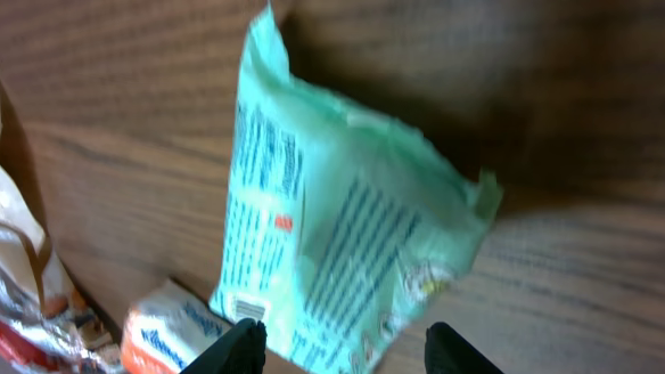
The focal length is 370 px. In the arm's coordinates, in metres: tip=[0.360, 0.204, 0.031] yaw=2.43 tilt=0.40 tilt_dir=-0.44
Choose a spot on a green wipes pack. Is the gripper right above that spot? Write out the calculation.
Green wipes pack: at (359, 220)
Where the gripper would land: (390, 254)
Offset right in the picture ≈ -0.002 m
Offset up in the picture ≈ 0.026 m
Picture right, in the arm's axes = (cos(yaw), sin(yaw)) = (cos(2.43), sin(2.43)) = (-0.757, 0.653)
Picture up, in the arm's axes = (-sin(yaw), cos(yaw)) = (-0.653, -0.757)
Move = offset right × picture right + offset up × picture up = -0.002 × (-0.757, 0.653) + 0.026 × (-0.653, -0.757) = (-0.015, -0.021) m
New position = tip + move = (0.360, 0.204) + (-0.015, -0.021) = (0.345, 0.183) m
Distance to move = √((-0.015)² + (-0.021)²) = 0.026 m
Lined up (within 0.02 m)? 0.026 ≥ 0.02, so no
